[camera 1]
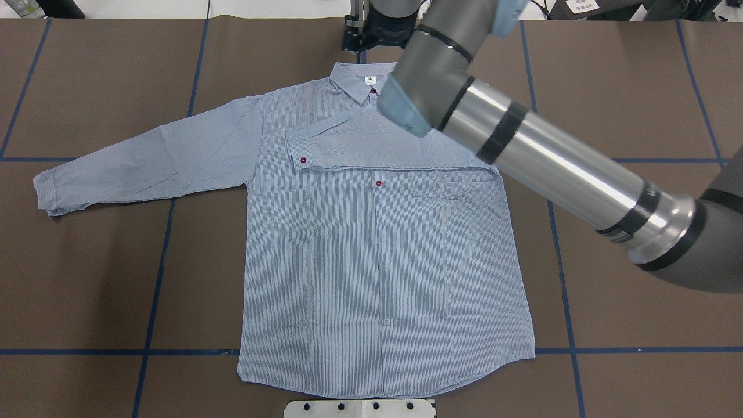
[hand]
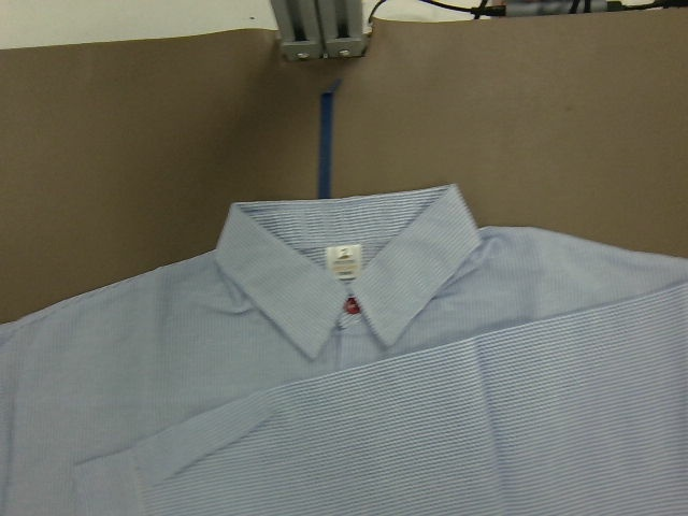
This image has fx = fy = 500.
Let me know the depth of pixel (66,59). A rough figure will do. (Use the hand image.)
42cm.
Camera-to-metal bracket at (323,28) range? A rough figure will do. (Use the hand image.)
36cm.
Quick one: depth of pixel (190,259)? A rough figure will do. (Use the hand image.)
38cm.
